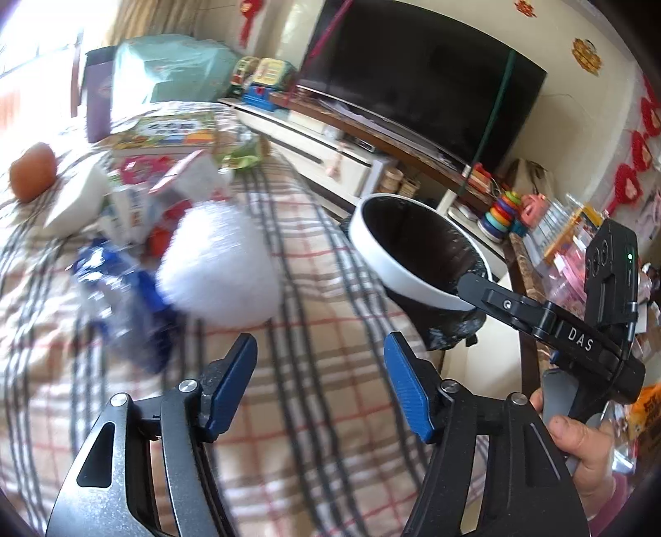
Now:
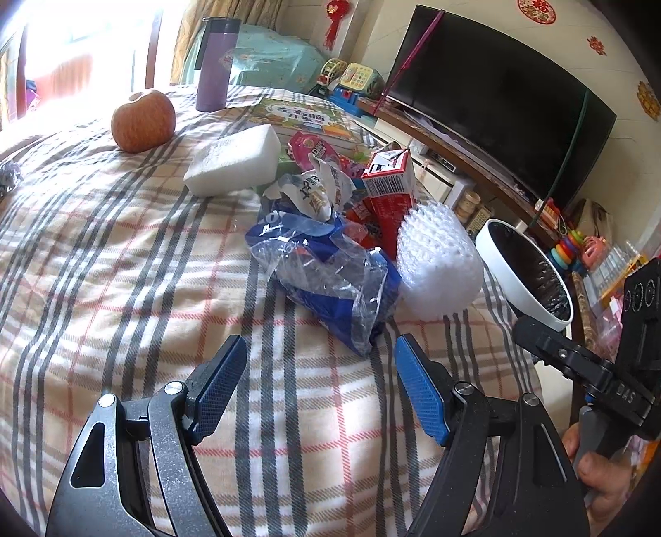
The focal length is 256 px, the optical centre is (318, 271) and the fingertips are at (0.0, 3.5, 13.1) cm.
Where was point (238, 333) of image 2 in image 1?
[71, 356]
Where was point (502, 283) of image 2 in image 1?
[375, 267]
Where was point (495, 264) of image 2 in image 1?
[367, 247]
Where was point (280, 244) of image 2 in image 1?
[78, 279]
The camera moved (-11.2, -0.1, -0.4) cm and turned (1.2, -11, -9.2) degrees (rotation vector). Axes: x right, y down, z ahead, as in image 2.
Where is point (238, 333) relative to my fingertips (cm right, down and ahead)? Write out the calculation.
Match in image 1: (71, 356)
Lens distortion: too large to triangulate
Estimated depth ~ 14.2 cm
Right of the camera ~ -4.7 cm
Down from the camera ~ 3.6 cm
Offset = (right, down, depth) - fingertips = (-4.7, 3.6, 14.2) - (0.0, 3.5, 13.1) = (-4.7, 0.1, 1.1) cm
If I closed now, would that point be between the fingertips? maybe
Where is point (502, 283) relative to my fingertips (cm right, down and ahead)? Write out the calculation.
Match in image 1: (375, 267)
Lens distortion: too large to triangulate
Estimated depth ~ 24.2 cm
Right of the camera ~ 21.7 cm
Down from the camera ~ 1.4 cm
Offset = (right, down, depth) - fingertips = (21.7, 1.4, 24.2) - (0.0, 3.5, 13.1) = (21.7, -2.1, 11.1) cm
If I closed now, would that point be between the fingertips? no
